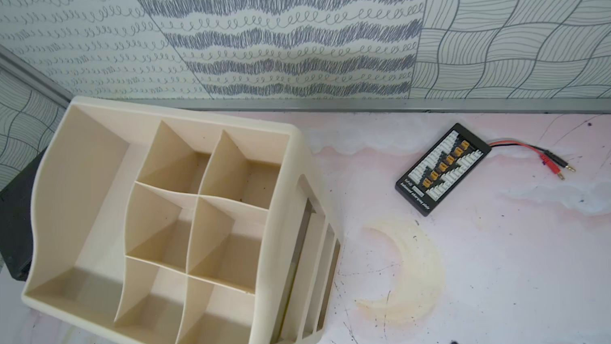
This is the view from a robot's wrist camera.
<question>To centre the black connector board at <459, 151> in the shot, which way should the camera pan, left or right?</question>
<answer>Right</answer>
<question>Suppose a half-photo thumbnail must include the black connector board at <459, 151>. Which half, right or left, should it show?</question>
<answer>Right</answer>
